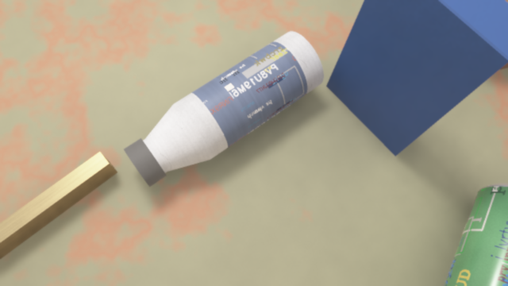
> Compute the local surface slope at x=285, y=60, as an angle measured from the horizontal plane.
~6°
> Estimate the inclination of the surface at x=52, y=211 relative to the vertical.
~0°
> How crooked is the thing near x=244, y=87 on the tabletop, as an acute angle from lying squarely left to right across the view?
~37°
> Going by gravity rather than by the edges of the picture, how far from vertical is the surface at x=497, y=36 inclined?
~90°
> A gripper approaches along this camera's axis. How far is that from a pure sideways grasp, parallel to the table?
~70°
